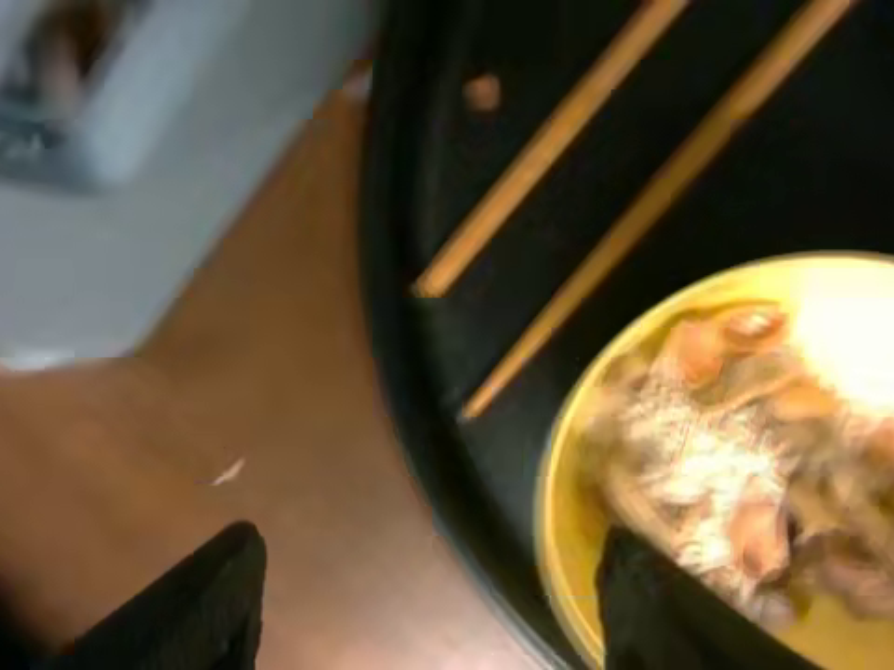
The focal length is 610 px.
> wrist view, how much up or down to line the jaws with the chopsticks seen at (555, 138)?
4.9cm up
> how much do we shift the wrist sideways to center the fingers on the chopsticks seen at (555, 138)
3.7cm right
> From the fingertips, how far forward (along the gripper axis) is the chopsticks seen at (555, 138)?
11.4cm
